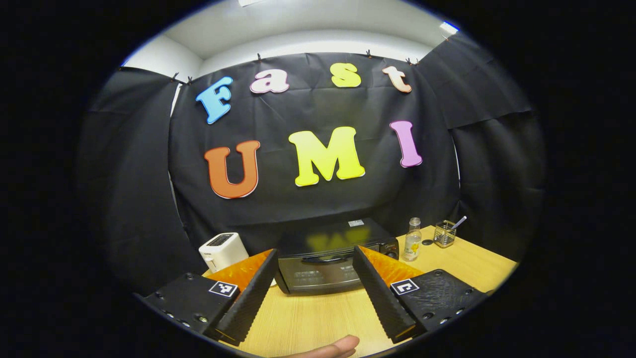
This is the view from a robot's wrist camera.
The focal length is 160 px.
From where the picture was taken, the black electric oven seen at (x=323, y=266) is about 33.9 centimeters away.
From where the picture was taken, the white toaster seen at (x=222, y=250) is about 44.6 centimeters away.
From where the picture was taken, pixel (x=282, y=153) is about 71.0 centimeters away.
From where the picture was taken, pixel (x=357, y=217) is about 71.5 centimeters away.
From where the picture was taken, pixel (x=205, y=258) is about 41.3 centimeters away.
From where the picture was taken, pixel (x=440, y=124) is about 67.2 centimeters away.
